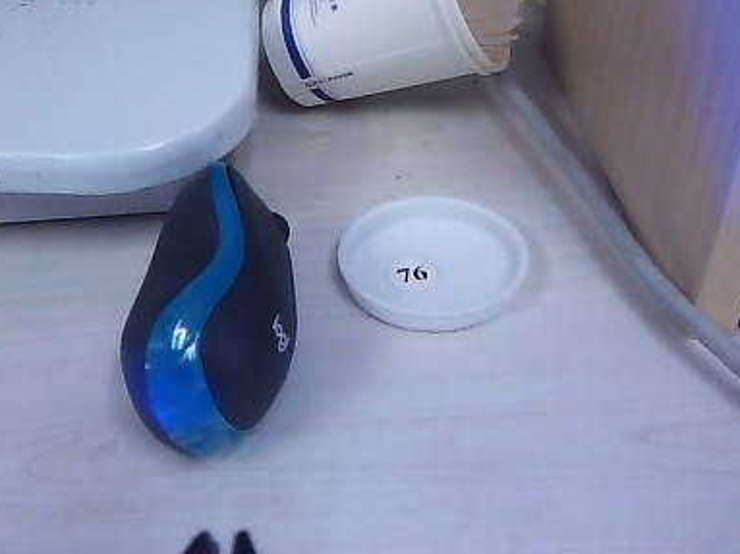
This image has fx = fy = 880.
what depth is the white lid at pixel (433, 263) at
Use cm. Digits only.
32.4
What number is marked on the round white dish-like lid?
The number 76
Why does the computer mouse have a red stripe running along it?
The stripe on the mouse is actually blue, not red.
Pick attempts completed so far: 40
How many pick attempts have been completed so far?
So far, 40 pick attempts have been completed.
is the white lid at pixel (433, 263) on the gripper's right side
yes
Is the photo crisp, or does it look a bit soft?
It looks a bit soft, without much fine detail.
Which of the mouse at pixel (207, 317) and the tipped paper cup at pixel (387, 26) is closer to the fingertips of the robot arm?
mouse
